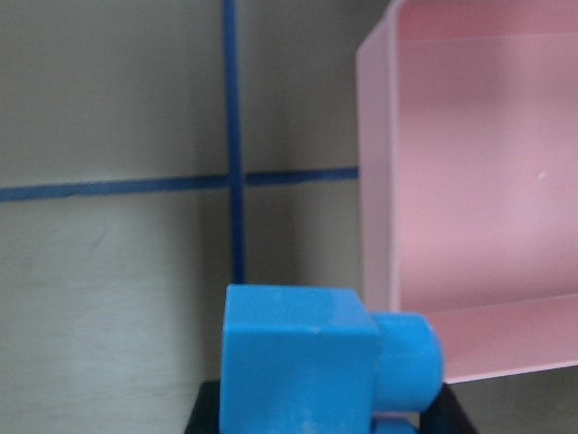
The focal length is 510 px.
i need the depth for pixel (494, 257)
43.4 centimetres
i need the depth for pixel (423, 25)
35.7 centimetres
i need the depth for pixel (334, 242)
41.5 centimetres
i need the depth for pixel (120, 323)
40.2 centimetres
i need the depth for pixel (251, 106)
39.3 centimetres
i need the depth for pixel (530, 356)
34.7 centimetres
